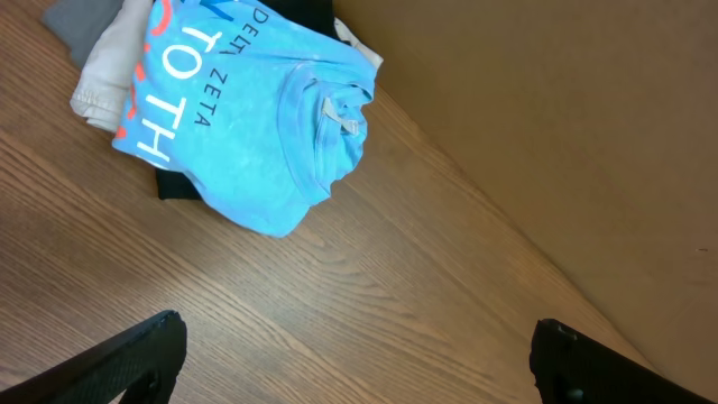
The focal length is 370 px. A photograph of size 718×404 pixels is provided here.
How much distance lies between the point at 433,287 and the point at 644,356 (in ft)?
2.017

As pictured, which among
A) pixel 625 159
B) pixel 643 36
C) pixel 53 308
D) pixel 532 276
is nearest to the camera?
pixel 643 36

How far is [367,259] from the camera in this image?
1.731ft

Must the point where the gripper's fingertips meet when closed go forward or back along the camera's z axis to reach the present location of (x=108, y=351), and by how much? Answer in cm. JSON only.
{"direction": "back", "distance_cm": 2.6}

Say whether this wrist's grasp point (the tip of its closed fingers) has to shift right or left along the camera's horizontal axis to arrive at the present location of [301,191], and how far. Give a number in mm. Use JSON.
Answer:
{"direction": "left", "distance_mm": 65}

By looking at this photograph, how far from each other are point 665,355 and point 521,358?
0.384 m

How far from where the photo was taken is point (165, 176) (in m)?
0.367

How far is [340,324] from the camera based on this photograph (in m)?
0.496

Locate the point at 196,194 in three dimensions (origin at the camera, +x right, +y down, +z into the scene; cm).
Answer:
(-17.7, -0.9, 39.2)

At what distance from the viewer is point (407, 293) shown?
1.808 ft

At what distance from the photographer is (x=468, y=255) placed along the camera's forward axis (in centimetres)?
61.7

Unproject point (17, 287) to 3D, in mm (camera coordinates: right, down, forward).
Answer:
(-333, 82, 349)

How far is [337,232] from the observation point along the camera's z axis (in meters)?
0.512

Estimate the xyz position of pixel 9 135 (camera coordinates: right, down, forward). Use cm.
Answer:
(-35.1, -6.8, 36.0)

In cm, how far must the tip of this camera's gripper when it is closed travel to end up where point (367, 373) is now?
45.5

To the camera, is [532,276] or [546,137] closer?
[546,137]

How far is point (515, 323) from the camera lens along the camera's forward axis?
0.646 meters

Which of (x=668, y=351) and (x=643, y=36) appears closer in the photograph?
(x=643, y=36)

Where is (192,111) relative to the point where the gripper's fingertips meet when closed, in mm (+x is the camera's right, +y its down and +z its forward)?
(-156, -119, 242)

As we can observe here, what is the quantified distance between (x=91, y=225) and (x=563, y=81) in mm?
531

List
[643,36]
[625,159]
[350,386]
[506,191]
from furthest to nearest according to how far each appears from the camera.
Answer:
[506,191] > [350,386] > [625,159] > [643,36]

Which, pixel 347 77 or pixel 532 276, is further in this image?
pixel 532 276

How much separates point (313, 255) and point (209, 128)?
8.61 inches

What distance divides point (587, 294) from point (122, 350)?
0.852 metres

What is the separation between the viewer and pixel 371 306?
521mm

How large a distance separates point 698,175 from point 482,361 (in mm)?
395

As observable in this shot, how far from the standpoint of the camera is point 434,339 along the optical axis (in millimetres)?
562
